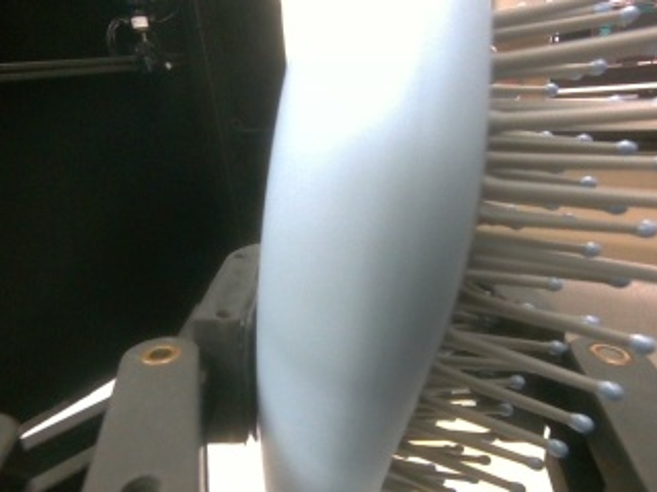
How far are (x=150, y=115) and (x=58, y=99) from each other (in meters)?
0.244

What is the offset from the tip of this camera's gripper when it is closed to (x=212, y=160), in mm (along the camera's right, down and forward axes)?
(-375, -277, 1295)

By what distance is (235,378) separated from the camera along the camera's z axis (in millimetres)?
72

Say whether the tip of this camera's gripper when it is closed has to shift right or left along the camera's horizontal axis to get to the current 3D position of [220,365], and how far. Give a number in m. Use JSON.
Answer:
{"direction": "left", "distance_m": 0.024}

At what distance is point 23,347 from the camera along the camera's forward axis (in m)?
1.094

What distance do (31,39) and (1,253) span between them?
50.6 centimetres

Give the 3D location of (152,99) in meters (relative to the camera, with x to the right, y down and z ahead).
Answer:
(-0.502, -0.420, 1.263)

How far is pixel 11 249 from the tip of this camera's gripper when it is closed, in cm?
120.2

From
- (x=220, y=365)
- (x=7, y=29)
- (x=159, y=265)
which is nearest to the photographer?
(x=220, y=365)

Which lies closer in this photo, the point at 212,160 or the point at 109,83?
the point at 109,83

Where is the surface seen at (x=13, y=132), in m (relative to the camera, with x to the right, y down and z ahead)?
(-0.734, -0.266, 1.017)

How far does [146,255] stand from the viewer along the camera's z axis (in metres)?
1.338

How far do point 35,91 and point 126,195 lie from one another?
334mm

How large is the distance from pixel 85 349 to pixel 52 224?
0.365 m

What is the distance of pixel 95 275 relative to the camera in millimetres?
1217

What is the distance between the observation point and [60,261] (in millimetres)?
1138

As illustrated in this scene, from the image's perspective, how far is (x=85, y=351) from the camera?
1.230m

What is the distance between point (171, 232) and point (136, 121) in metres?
0.345

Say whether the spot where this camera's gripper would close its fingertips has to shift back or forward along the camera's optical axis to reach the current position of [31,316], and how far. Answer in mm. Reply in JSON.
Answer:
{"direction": "forward", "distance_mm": 985}

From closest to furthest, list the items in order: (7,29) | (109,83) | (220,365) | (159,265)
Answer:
(220,365) < (7,29) < (109,83) < (159,265)

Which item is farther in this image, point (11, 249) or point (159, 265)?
point (159, 265)

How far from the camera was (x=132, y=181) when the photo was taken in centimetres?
126.1

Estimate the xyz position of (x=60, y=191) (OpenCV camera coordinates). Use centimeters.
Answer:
(-68.1, -13.8, 111.5)

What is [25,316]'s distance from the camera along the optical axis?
42.76 inches

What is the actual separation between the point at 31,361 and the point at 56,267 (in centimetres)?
24.7

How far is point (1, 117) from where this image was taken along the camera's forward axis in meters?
0.995

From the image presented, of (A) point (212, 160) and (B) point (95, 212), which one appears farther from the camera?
(A) point (212, 160)
